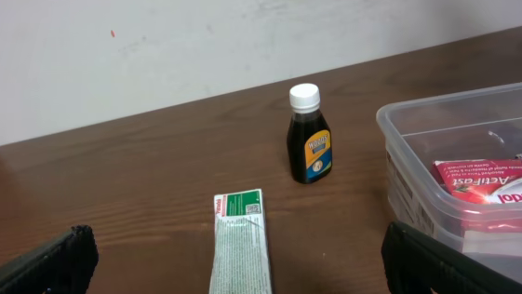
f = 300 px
From the fingertips, the distance to the container near 468,125 comes to 0.282 m.
